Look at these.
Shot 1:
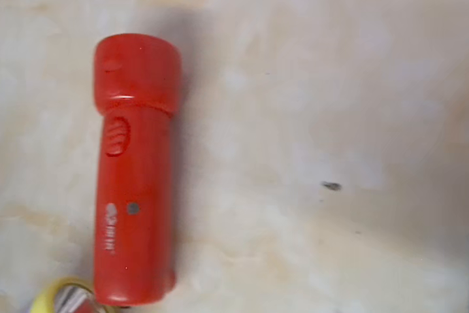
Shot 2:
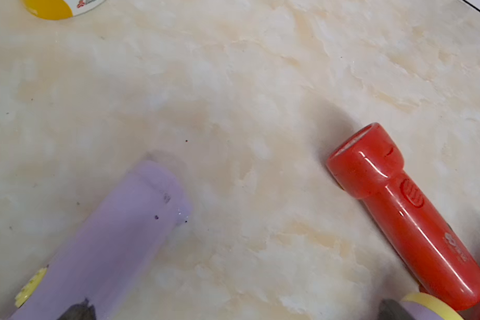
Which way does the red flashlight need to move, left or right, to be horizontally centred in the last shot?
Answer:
Left
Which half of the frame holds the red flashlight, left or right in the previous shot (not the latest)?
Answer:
Left
